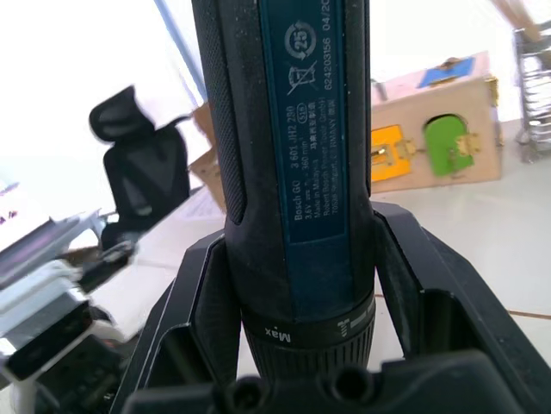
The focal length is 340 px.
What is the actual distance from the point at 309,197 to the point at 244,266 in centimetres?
2.3

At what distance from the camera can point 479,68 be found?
363 mm

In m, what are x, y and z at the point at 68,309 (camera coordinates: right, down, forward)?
(-0.104, 0.052, 0.166)

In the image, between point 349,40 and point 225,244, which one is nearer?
point 349,40

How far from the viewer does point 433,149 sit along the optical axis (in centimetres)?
38.6

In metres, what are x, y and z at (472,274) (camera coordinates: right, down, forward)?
(0.037, 0.013, 0.063)

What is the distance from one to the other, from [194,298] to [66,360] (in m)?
0.157

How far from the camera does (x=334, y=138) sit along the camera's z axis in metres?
0.065

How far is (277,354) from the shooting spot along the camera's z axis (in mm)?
84

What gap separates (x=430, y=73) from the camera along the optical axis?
41.3 cm

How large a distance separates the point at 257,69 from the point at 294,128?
0.012m

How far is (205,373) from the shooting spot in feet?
0.211

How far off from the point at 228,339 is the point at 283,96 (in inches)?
2.08

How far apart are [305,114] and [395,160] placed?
1.269 ft

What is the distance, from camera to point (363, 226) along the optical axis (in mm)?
76

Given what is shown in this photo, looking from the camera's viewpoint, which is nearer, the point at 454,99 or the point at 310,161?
the point at 310,161

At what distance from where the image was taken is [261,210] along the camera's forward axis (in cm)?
6.9

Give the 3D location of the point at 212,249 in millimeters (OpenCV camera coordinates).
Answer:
(-15, 11, 80)

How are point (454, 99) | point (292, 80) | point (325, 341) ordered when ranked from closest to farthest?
point (292, 80) < point (325, 341) < point (454, 99)

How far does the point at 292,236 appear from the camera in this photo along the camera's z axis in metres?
0.070

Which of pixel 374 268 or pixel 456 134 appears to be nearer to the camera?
pixel 374 268

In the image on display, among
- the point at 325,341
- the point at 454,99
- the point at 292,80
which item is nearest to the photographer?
the point at 292,80
